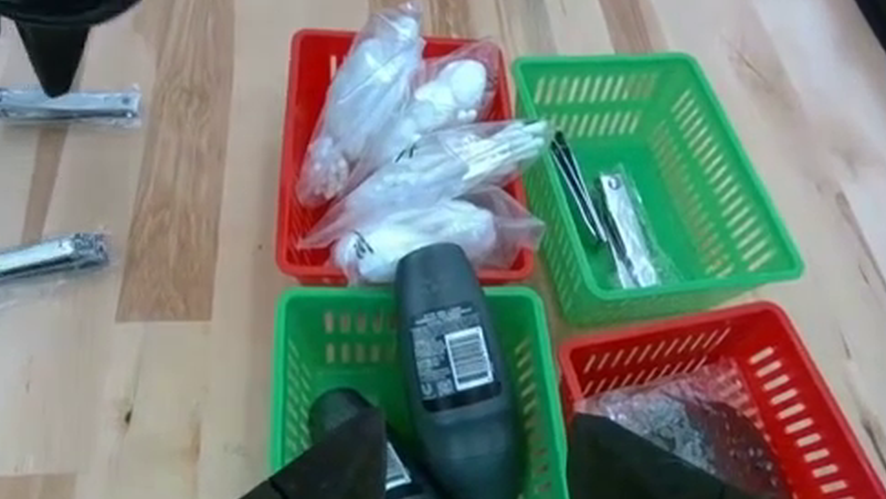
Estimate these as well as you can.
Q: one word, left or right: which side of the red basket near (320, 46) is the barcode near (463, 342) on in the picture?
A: right
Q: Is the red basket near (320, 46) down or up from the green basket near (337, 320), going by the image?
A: up
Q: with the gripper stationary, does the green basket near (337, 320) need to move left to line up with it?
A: nope
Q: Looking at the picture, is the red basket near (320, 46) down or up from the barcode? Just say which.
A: up
